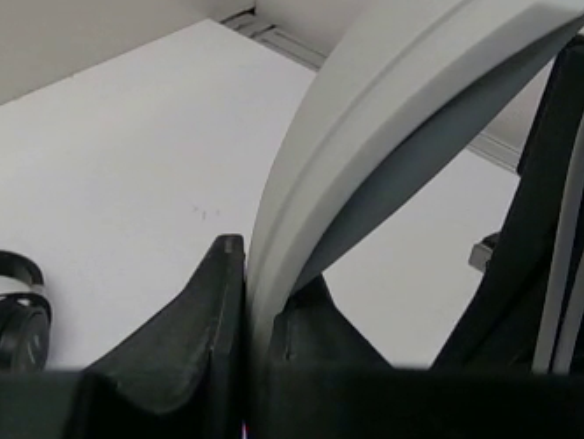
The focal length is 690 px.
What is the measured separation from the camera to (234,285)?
0.12m

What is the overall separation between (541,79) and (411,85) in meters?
0.76

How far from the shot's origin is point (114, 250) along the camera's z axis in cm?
63.4

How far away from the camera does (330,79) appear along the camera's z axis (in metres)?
0.10

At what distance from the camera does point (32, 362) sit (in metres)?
0.51

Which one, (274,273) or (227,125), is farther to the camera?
(227,125)

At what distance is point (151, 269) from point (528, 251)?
0.47 meters

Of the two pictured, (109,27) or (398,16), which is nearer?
(398,16)

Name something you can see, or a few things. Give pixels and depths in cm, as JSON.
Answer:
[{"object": "headband", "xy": [435, 55], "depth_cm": 8.8}]

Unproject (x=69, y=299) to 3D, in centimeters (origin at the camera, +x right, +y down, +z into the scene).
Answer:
(-18.9, 6.7, 58.7)

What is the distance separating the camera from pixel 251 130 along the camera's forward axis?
789 mm

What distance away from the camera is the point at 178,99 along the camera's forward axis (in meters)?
0.82

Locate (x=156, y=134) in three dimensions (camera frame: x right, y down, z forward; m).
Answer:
(-0.151, -0.096, 0.767)

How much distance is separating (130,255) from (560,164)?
0.49m

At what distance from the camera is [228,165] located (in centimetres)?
73.7

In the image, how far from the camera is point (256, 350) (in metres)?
0.10

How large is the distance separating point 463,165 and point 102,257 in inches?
15.91
